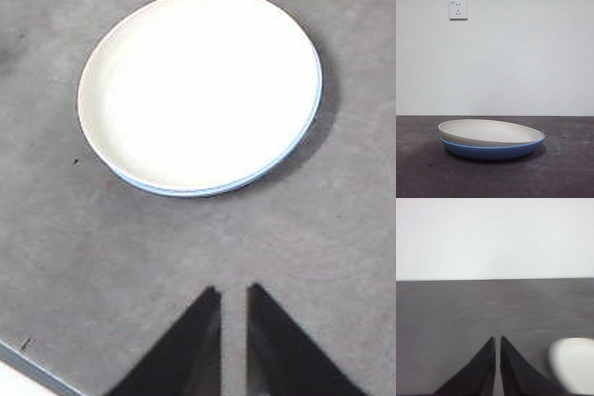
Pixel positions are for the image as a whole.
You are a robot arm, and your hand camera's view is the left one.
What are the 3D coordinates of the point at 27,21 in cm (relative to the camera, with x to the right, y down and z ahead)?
(-17.5, -18.1, 66.1)

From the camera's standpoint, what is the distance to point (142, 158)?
1.709 feet

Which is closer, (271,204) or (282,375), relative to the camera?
(282,375)

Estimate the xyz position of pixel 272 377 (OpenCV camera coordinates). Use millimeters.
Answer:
(10, 25, 90)

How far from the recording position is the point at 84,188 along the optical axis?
0.544 m

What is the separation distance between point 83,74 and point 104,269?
176 mm

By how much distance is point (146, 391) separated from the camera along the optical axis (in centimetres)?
8.6

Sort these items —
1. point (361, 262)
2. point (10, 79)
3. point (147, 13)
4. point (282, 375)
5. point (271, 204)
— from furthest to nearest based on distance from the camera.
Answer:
point (10, 79), point (147, 13), point (271, 204), point (361, 262), point (282, 375)

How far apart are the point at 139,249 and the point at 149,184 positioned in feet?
0.169

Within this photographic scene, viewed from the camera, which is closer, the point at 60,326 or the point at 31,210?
the point at 60,326

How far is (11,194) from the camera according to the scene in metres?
0.562

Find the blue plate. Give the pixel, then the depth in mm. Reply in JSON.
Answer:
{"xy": [297, 133], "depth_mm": 494}

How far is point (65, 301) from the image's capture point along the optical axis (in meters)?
0.500

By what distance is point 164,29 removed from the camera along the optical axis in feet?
1.900

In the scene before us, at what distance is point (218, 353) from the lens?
4.37 inches

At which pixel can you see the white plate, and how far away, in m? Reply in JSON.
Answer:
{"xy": [198, 87], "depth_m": 0.543}

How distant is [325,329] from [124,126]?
9.31 inches

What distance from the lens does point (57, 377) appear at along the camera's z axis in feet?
1.554

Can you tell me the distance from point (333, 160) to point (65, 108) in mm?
254
